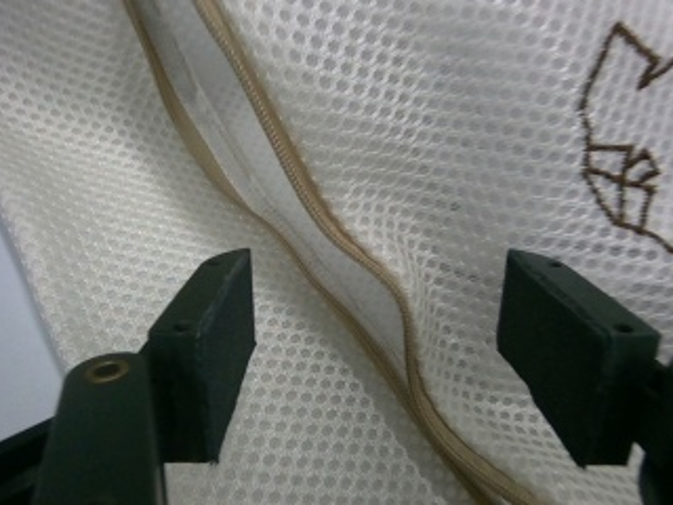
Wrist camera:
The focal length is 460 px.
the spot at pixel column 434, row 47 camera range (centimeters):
10.6
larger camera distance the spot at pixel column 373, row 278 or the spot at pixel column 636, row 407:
spot at pixel column 373, row 278
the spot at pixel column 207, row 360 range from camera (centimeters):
6.9
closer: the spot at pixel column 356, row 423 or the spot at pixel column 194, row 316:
spot at pixel column 194, row 316
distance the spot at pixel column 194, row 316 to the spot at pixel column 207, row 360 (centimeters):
0.7
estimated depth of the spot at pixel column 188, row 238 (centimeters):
12.5
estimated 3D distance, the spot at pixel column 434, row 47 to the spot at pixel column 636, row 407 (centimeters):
8.3
